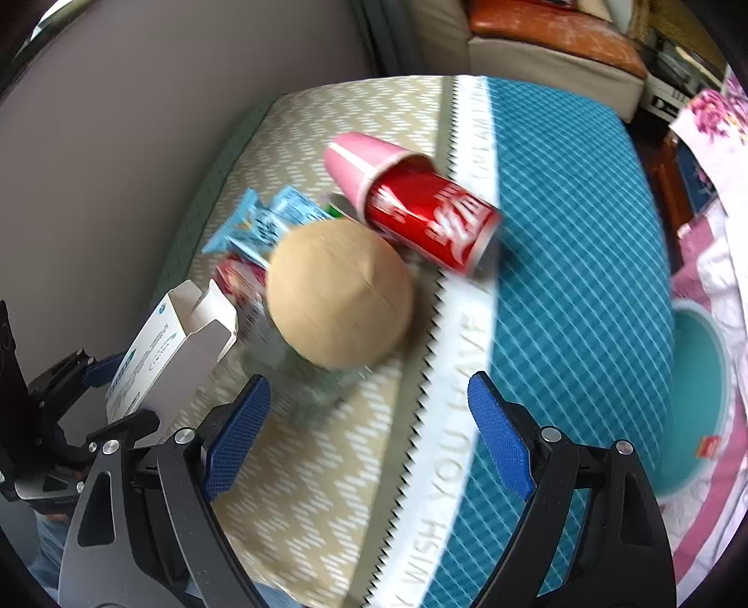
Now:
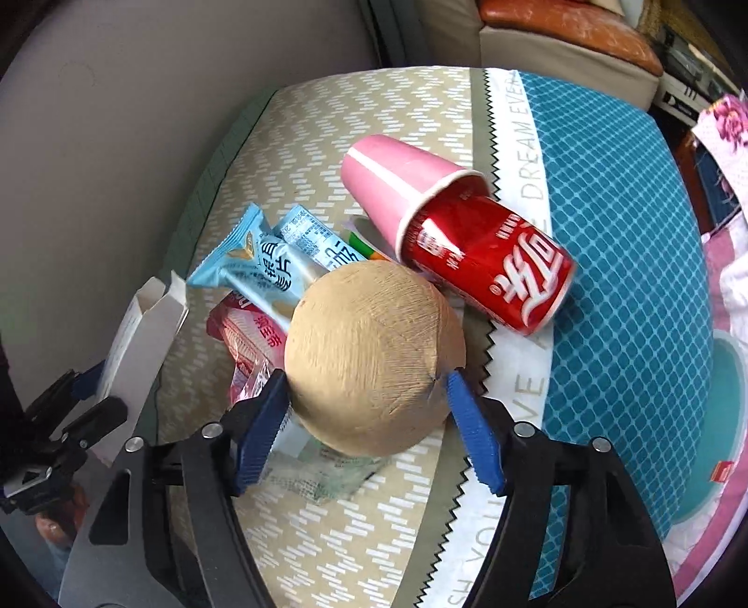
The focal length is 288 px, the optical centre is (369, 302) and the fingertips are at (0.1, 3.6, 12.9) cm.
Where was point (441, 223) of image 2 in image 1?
[391, 190]
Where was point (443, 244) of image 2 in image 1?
[393, 204]
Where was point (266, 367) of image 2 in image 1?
[256, 298]
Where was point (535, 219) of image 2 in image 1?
[483, 194]
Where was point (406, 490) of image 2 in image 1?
[370, 419]
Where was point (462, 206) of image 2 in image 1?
[409, 178]
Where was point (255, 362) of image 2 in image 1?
[248, 295]
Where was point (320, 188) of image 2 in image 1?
[311, 177]
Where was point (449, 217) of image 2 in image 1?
[396, 185]
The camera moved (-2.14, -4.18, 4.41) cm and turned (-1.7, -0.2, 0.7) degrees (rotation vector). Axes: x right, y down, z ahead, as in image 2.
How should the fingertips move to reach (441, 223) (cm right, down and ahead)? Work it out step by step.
Match in image 1: (391, 190)
Lens distortion: small
With the camera's turn undone = (391, 190) rotated by (1.7, 0.2, -0.7) degrees = (391, 180)
Disparity in x = 391 - 441 = -50 px
Pixels from centre = 391 - 369 = 22 px
Depth = (focal length * move right - pixels from centre * move ahead) / disparity = (288 * (-2.14) - 22 * 4.41) / (-50) = (-616.32 - 97.02) / (-50) = -713.34 / (-50) = 14.3 cm
Right of the camera ≈ 3.8 cm
Down from the camera ≈ -4.1 cm
Offset = (right, down, depth) - fingertips = (3.8, -4.1, 14.3) - (0.1, 3.6, 12.9) = (3.7, -7.7, 1.4) cm
Is that point where the fingertips would close? no
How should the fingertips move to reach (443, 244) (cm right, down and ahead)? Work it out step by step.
Match in image 1: (393, 204)
Lens distortion: small
With the camera's turn undone = (393, 204) rotated by (1.7, 0.2, -0.7) degrees = (393, 194)
Disparity in x = 393 - 443 = -50 px
Pixels from centre = 393 - 369 = 24 px
Depth = (focal length * move right - pixels from centre * move ahead) / disparity = (288 * (-2.14) - 24 * 4.41) / (-50) = (-616.32 - 105.84) / (-50) = -722.16 / (-50) = 14.4 cm
Right of the camera ≈ 3.9 cm
Down from the camera ≈ -3.0 cm
Offset = (right, down, depth) - fingertips = (3.9, -3.0, 14.4) - (0.1, 3.6, 12.9) = (3.8, -6.6, 1.5) cm
Is that point where the fingertips would close? no
